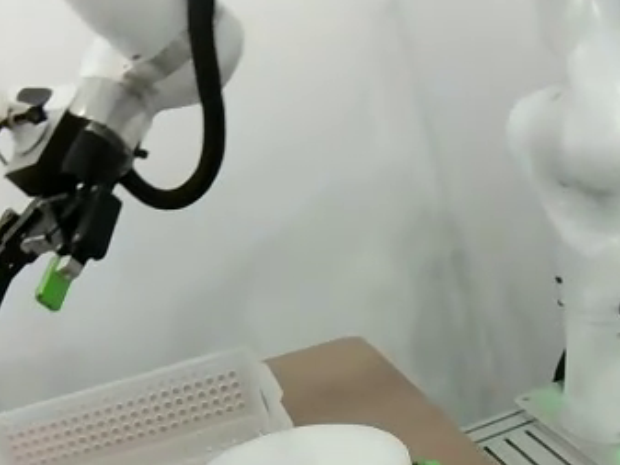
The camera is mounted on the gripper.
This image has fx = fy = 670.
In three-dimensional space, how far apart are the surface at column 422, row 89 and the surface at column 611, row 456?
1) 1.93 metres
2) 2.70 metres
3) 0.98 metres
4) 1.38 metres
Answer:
3
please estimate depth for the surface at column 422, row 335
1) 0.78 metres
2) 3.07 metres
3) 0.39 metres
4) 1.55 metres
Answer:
4
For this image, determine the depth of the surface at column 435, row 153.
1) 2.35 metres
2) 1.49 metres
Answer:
2
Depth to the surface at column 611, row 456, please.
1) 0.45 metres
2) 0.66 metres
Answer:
2
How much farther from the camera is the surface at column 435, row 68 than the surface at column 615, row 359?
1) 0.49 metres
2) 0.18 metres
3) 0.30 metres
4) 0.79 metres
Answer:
4
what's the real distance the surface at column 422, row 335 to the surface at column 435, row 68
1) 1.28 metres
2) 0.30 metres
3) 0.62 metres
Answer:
3
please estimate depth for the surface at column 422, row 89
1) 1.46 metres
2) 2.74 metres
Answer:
1
